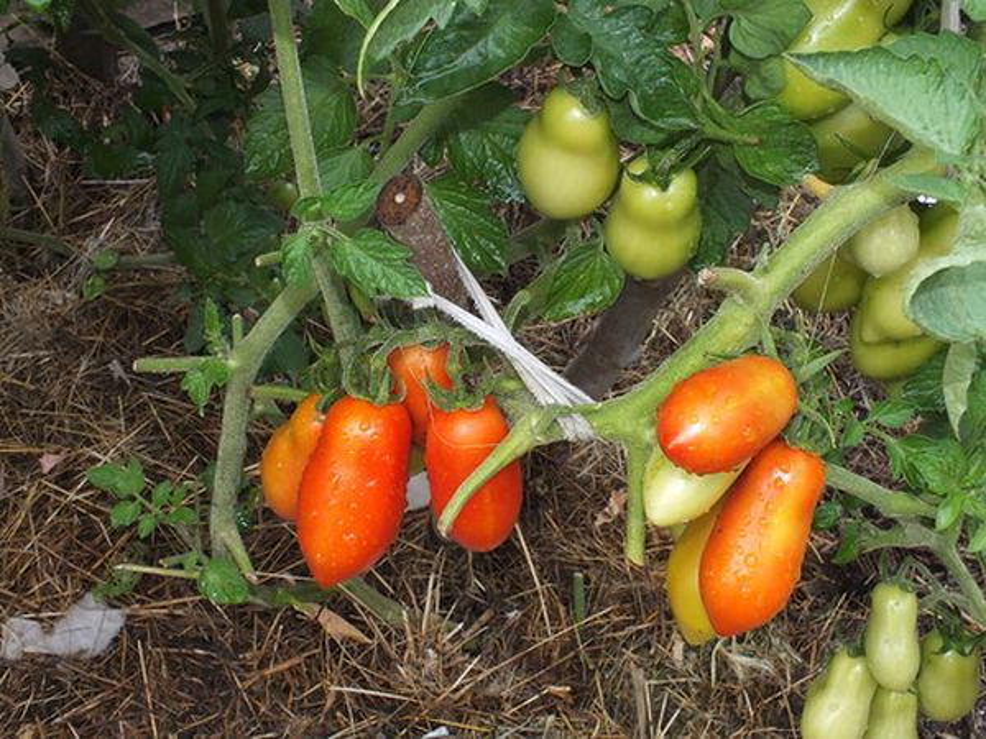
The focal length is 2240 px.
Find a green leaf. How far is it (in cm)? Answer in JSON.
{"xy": [909, 89], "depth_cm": 84.7}
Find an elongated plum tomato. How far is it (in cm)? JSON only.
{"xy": [760, 539], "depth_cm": 93.6}
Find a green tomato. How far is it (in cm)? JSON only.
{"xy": [567, 158], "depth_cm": 99.7}
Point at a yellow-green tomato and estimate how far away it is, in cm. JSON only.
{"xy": [689, 580], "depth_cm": 99.6}
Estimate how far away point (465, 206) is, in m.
1.044
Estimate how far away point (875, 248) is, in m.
0.953
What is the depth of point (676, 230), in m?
1.014
